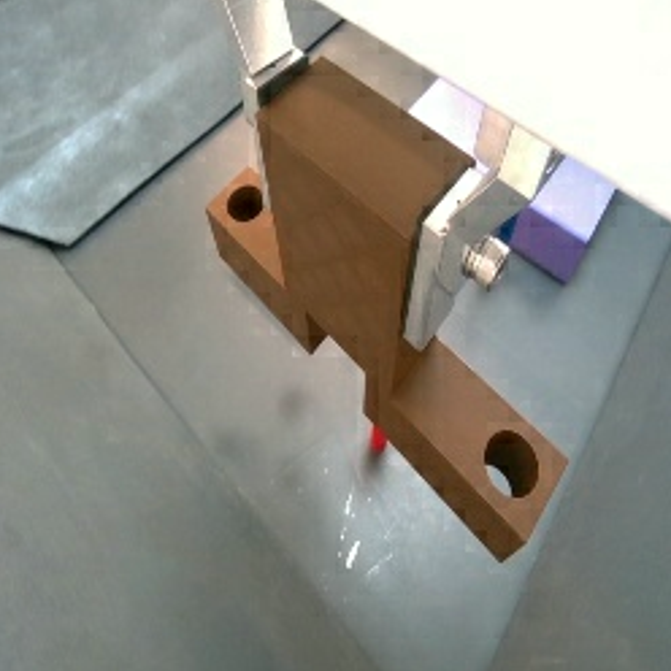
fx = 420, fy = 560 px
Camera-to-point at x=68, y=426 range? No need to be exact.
0.32 m.

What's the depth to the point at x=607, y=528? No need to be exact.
0.32 m.

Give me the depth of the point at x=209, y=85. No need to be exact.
0.58 m.

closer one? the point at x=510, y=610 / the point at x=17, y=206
The point at x=510, y=610.

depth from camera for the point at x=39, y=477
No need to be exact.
0.28 m.

